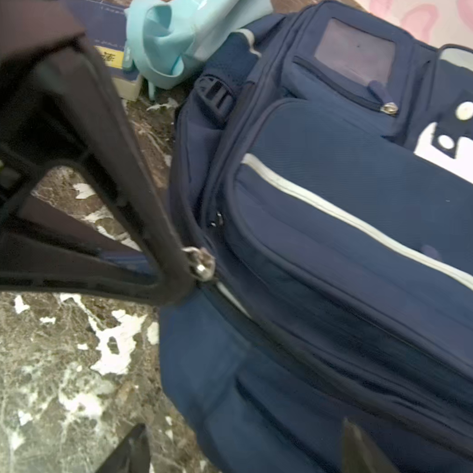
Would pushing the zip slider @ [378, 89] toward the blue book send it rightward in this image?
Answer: no
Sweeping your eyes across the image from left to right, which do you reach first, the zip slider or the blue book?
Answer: the blue book
